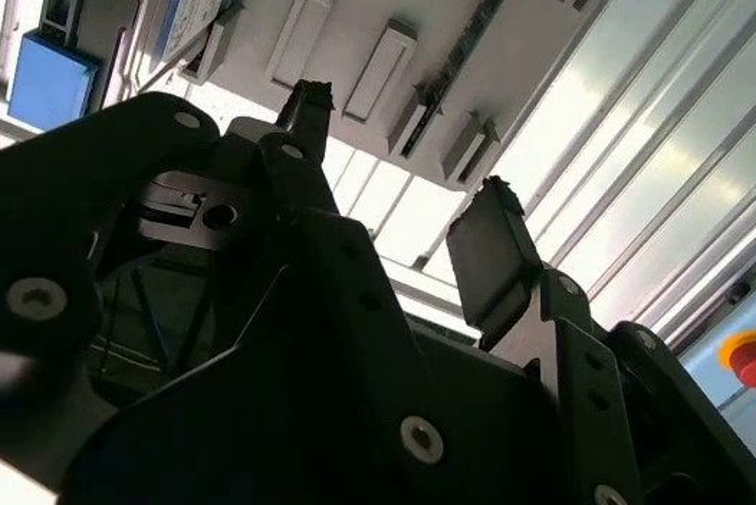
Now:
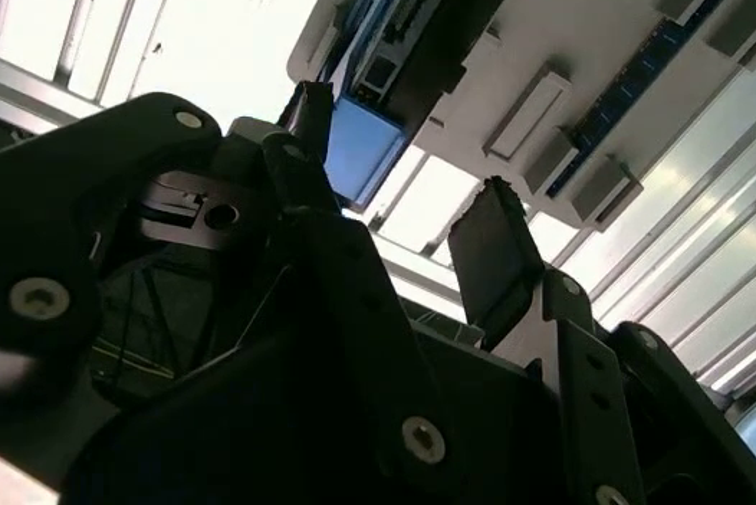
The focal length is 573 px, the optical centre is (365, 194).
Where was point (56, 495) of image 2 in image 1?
on the gripper
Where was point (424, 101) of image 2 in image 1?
[109, 39]
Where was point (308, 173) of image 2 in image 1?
on the gripper
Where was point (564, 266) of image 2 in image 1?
hidden
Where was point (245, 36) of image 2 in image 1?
hidden
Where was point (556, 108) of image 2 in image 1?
[402, 66]
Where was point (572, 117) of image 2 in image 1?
[428, 75]
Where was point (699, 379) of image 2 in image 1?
hidden
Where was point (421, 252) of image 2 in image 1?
hidden
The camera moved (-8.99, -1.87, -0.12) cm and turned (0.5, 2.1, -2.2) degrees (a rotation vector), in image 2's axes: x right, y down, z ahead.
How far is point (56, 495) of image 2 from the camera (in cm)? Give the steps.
Match in image 1: it moves with the camera, so can't triangulate
Depth ~ 5.4 cm
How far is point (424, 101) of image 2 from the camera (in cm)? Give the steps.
Match in image 1: (109, 39)
Lens distortion: small
Without the rotation = (109, 39) rotated by (-0.5, -2.1, 2.2) degrees = (90, 32)
Shift in x = 90 - 424 = -334 px
Pixels from centre = 90 - 365 = -275 px
Depth = (focal length * move right - pixels from centre * move ahead) / shift = (573 * (-8.99) - (-275) * (-0.12)) / (-334) = (-5151.27 - 33) / (-334) = -5184.27 / (-334) = 15.5 cm
